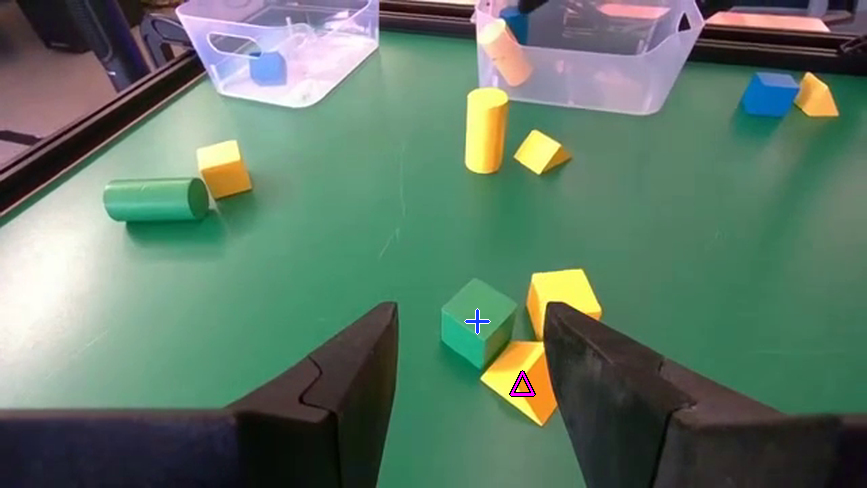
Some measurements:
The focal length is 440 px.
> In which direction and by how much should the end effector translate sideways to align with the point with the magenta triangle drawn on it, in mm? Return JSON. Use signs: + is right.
{"right_mm": 32}
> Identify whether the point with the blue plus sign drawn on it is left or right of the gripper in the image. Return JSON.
{"answer": "right"}
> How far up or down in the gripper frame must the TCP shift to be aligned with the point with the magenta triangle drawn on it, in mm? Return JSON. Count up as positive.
{"up_mm": -80}
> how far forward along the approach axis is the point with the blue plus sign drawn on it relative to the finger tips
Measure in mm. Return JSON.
{"answer_mm": 102}
